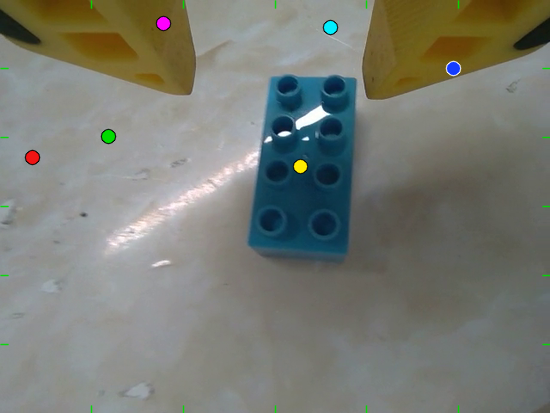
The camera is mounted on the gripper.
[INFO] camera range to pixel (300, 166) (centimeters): 11
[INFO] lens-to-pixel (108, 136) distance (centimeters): 15
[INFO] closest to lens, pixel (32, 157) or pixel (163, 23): pixel (163, 23)
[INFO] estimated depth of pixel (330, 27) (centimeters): 15
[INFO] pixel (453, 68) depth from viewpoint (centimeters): 7
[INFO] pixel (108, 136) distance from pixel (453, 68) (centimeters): 14
